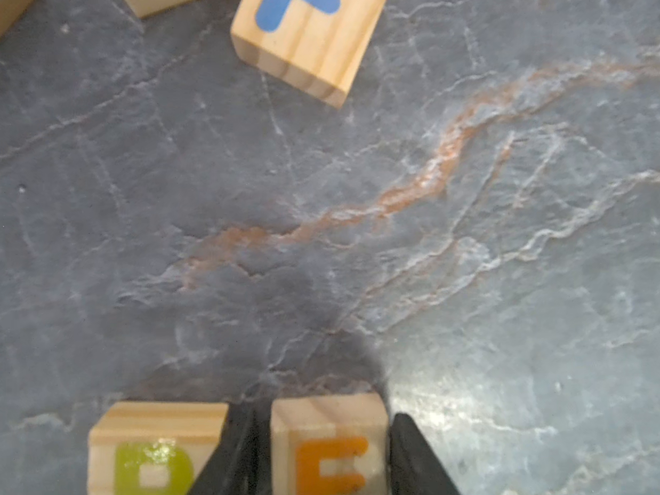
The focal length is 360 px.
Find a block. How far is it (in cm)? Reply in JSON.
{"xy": [329, 432], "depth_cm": 8.6}
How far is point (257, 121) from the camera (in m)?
0.095
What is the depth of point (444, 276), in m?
0.102
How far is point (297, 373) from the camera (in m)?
0.100
